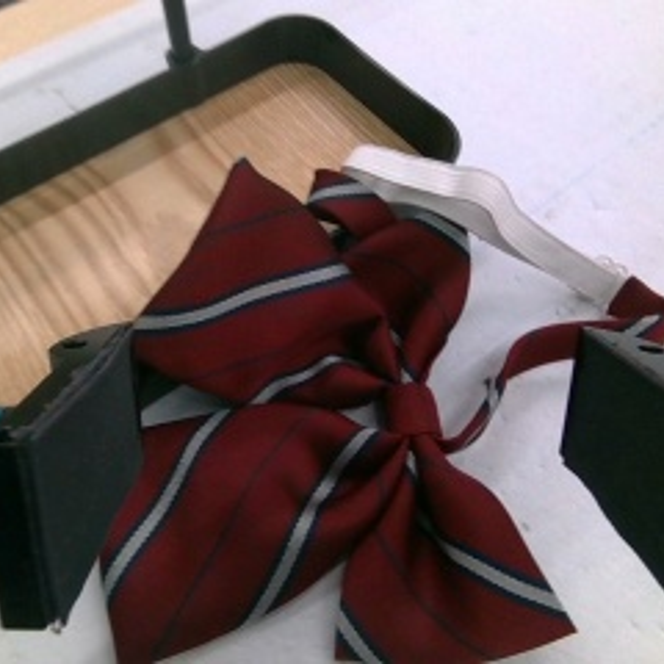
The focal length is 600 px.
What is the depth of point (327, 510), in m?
0.161
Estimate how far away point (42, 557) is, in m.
0.068
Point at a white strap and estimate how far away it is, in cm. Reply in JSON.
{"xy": [463, 192], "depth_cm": 16.7}
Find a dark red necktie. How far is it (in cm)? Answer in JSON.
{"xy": [300, 316], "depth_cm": 17.0}
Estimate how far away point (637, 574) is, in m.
0.161
